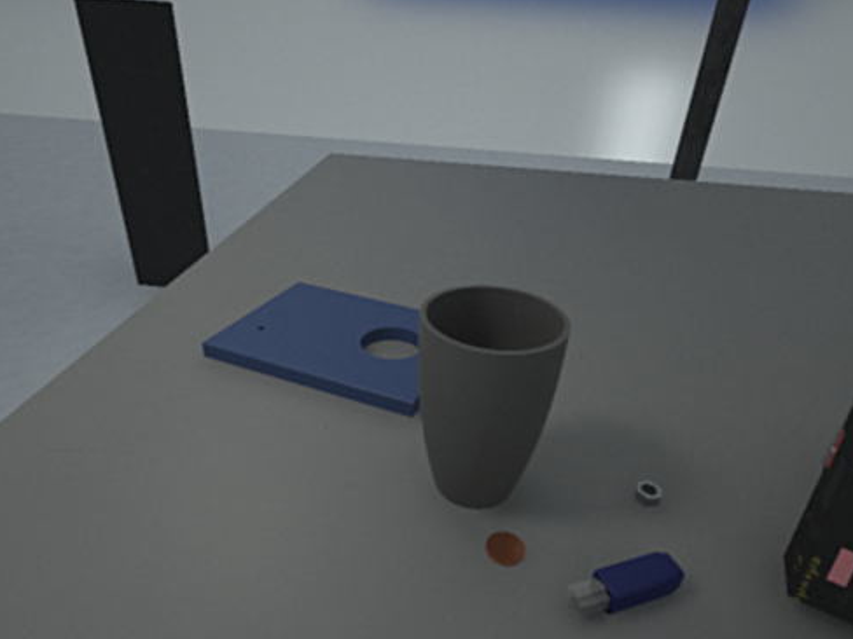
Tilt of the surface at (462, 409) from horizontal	86°
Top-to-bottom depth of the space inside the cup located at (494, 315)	10.2 cm
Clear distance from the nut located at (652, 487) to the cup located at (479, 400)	6.4 cm
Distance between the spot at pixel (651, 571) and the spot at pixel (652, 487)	6.9 cm
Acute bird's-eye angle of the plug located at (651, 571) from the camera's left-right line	20°
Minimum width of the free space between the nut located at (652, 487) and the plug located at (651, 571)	4.1 cm
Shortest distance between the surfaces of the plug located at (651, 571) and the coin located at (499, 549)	2.6 cm
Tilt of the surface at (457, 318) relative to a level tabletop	89°
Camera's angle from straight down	63°
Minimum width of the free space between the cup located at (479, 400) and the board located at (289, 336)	3.9 cm
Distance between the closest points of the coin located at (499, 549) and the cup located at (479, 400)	1.6 cm
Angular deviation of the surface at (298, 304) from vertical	90°
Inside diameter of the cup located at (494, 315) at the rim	6.6 cm
